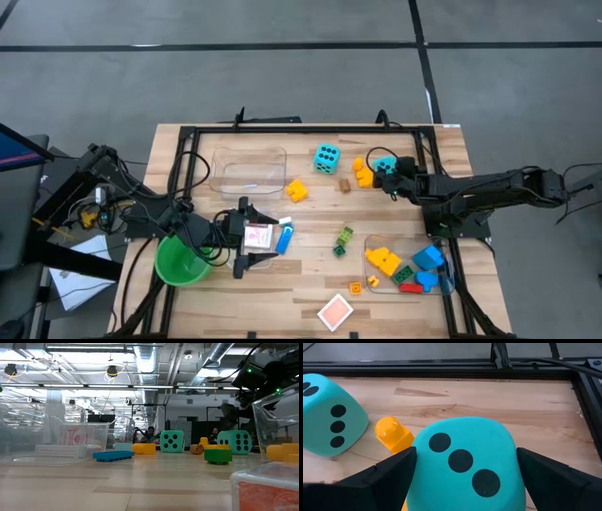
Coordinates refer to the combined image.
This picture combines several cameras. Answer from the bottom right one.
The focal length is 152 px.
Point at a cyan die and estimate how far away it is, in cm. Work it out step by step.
Pixel: (464, 461)
Edge pixels: (416, 463), (518, 463)
Apparent size = 518 − 416 = 102 px
True size ≈ 6.5 cm
Depth = focal length × true size ÷ apparent size = 152 × 6.5 ÷ 102 = 9.7 cm
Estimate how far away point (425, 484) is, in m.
0.092
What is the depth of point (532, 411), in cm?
21.9
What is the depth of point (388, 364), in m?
0.304
